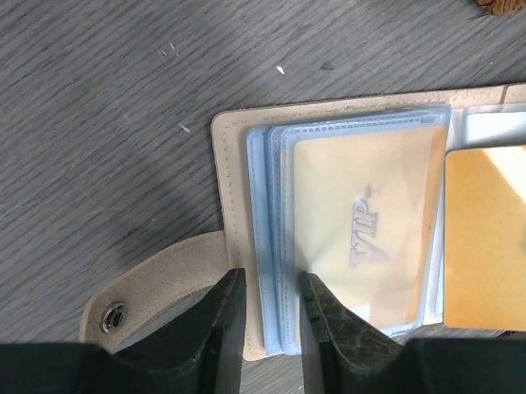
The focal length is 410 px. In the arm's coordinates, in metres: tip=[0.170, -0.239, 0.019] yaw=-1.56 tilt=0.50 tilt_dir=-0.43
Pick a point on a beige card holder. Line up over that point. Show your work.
Beige card holder: pixel (187, 267)
Where the gripper would land: (268, 276)
Offset right in the picture ≈ -0.029 m
Offset up in the picture ≈ 0.005 m
Picture right, in the arm's axes = (cos(yaw), sin(yaw)) = (cos(-1.56), sin(-1.56)) = (0.011, -1.000)
Picture up, in the arm's axes = (-sin(yaw), cos(yaw)) = (1.000, 0.011)
Move = offset right * picture right + offset up * picture up = -0.029 * (0.011, -1.000) + 0.005 * (1.000, 0.011) = (0.005, 0.029) m
New position = tip + move = (0.170, -0.239) + (0.005, 0.029) = (0.175, -0.210) m
Length of the move = sqrt(0.005^2 + 0.029^2) = 0.029 m
Lined up to begin with (within 0.02 m)? 0.029 >= 0.02, so no
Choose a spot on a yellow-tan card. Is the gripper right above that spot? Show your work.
Yellow-tan card: pixel (513, 185)
Where the gripper would land: (268, 276)
Offset right in the picture ≈ 0.086 m
Offset up in the picture ≈ 0.033 m
Picture right, in the arm's axes = (cos(yaw), sin(yaw)) = (cos(-1.56), sin(-1.56)) = (0.011, -1.000)
Picture up, in the arm's axes = (-sin(yaw), cos(yaw)) = (1.000, 0.011)
Move = offset right * picture right + offset up * picture up = 0.086 * (0.011, -1.000) + 0.033 * (1.000, 0.011) = (0.034, -0.086) m
New position = tip + move = (0.170, -0.239) + (0.034, -0.086) = (0.204, -0.325) m
Length of the move = sqrt(0.034^2 + (-0.086)^2) = 0.092 m
Lined up (within 0.02 m)? 0.092 >= 0.02, so no
